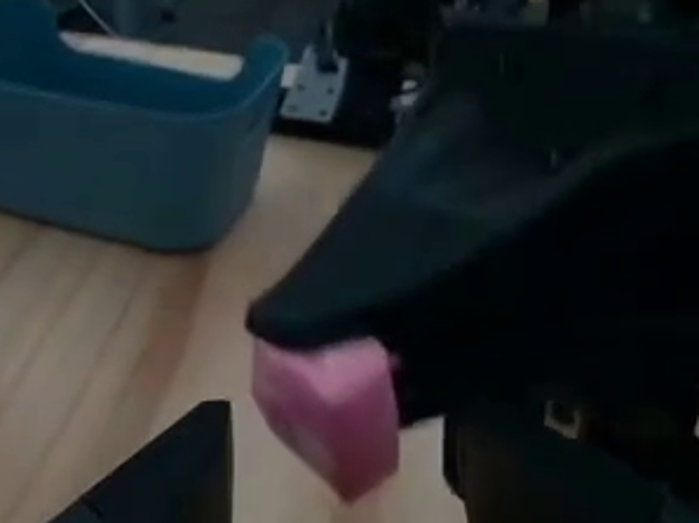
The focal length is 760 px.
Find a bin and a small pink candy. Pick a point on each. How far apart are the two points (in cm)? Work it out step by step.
Bin: pixel (99, 144), depth ≈ 51.8 cm
Small pink candy: pixel (322, 390), depth ≈ 9.7 cm
Difference across the image ≈ 17.1 cm
Depth difference = 51.8 − 9.7 = 42.1 cm
Distance = √(difference across the image² + depth difference²) = √(17.1² + 42.1²) = 45.4 cm
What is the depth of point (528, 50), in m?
0.130
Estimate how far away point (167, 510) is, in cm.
7.1
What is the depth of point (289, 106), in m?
0.734
